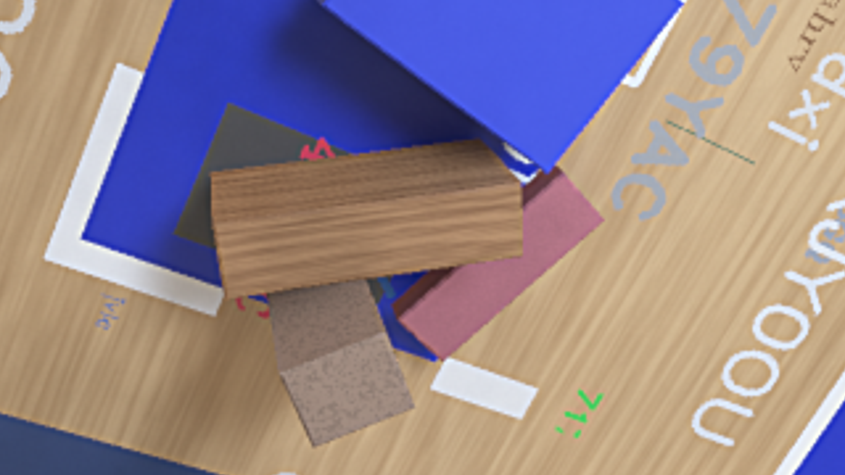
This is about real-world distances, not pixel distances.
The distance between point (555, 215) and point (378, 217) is 6.5 cm.
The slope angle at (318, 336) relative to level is 90°.
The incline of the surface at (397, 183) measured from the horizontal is 90°.
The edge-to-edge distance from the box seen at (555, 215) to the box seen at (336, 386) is 0.9 cm.
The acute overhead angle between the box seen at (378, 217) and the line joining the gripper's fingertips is 5°.
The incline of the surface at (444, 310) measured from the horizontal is 0°.
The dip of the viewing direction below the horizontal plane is 65°.
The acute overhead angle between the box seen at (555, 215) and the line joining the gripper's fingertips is 43°.
